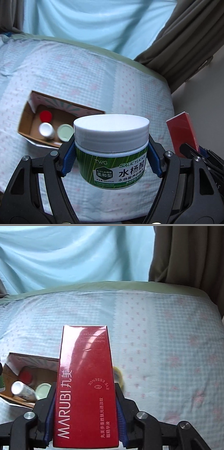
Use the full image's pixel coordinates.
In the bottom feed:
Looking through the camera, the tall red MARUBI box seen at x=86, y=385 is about 9 centimetres away.
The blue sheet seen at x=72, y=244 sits 81 centimetres from the camera.
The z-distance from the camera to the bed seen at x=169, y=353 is 51 centimetres.
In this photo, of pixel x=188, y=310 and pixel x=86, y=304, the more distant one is pixel x=86, y=304.
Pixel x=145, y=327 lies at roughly 58 centimetres from the camera.
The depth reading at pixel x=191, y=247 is 55 centimetres.
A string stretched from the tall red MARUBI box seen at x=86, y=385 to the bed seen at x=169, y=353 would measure 47 centimetres.
